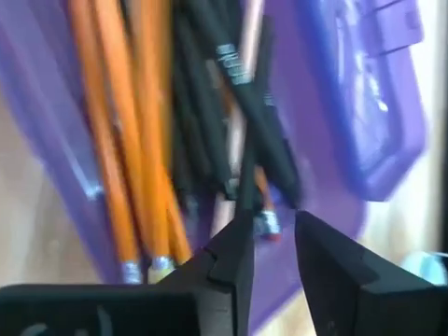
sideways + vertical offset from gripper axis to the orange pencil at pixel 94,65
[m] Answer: It's 0.071 meters to the left and 0.052 meters up.
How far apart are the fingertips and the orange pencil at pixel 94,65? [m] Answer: It measures 0.093 meters.
